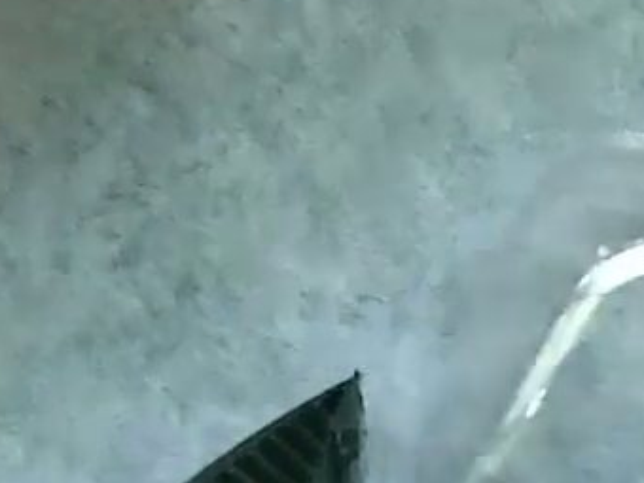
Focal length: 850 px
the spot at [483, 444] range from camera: 12.9 centimeters.
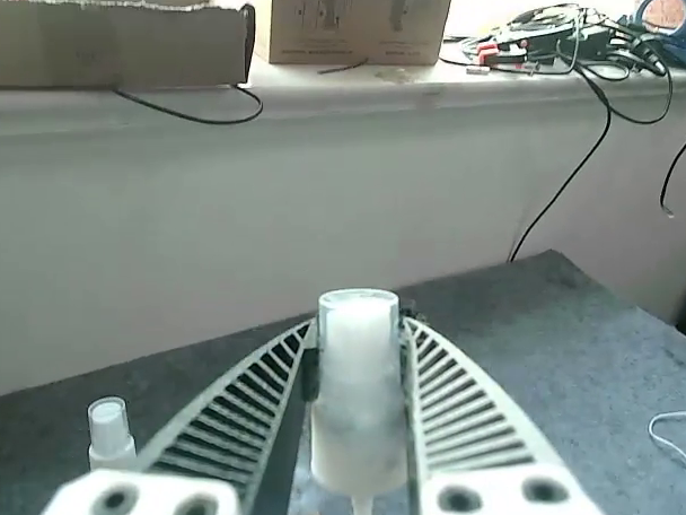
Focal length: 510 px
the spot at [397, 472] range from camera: 12.4 centimeters.
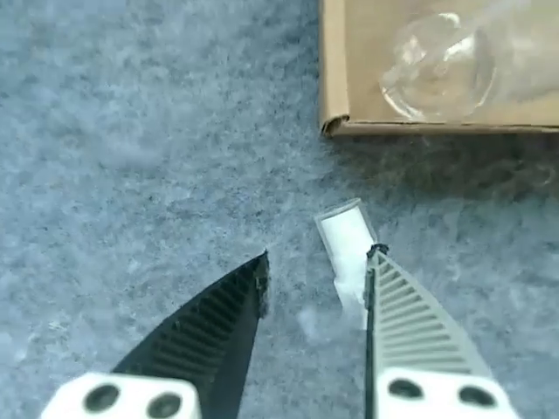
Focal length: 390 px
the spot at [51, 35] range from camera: 14.3 centimeters.
